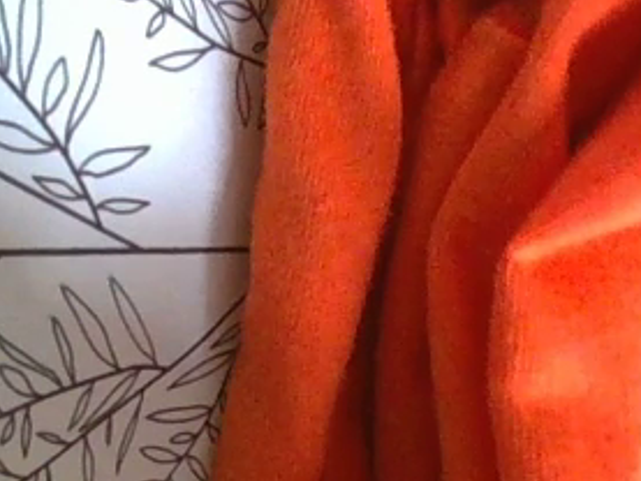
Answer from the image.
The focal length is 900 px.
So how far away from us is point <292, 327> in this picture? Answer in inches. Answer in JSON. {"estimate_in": 3.4}
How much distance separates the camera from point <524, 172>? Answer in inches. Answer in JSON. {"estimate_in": 3.4}
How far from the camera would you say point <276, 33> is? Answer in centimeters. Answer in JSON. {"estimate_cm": 9.1}
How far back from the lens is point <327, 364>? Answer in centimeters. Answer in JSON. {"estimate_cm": 8.8}
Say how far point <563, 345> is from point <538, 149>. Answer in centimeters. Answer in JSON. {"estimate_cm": 1.8}
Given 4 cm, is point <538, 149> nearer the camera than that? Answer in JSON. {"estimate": false}
